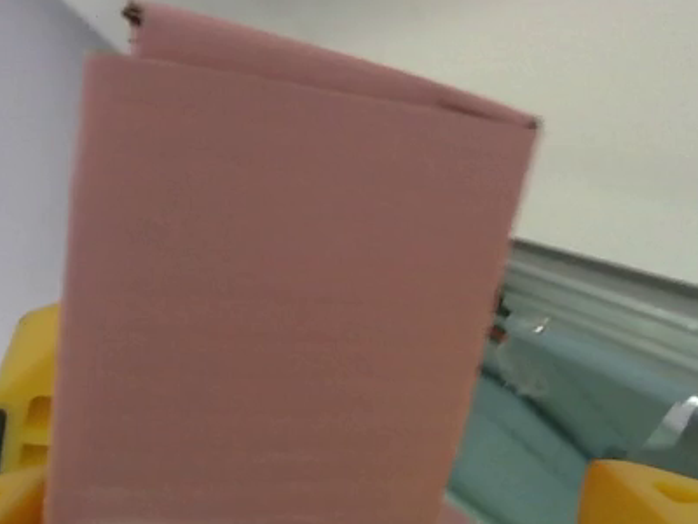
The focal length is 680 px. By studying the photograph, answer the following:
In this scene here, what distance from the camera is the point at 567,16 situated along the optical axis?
0.587 ft

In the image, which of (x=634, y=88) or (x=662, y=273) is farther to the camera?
(x=662, y=273)

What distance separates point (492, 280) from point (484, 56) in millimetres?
173

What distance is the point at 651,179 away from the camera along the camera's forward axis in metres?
0.223

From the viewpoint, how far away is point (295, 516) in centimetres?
7.2

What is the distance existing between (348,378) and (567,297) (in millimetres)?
328

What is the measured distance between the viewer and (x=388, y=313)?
0.221 feet

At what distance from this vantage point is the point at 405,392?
0.233 feet

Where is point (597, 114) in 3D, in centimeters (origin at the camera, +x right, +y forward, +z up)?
(7.6, 21.1, 4.5)

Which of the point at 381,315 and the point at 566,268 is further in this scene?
the point at 566,268

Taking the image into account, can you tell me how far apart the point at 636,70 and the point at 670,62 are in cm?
1.2

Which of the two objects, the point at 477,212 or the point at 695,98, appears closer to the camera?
the point at 477,212

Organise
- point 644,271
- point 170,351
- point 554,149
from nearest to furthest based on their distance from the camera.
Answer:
point 170,351, point 554,149, point 644,271

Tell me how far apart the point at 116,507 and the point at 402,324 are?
0.033 m

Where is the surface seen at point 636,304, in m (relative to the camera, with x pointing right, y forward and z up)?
(0.136, 0.328, -0.020)

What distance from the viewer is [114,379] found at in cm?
6.1

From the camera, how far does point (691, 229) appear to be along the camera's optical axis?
23.5cm

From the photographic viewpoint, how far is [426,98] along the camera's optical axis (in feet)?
0.203

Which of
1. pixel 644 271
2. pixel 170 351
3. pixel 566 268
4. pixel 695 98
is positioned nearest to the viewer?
pixel 170 351

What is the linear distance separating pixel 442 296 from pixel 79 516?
0.134ft

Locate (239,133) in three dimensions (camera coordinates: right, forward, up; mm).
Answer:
(-9, 57, 11)

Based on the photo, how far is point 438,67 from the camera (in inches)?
9.97

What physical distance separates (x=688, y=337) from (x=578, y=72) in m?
0.171
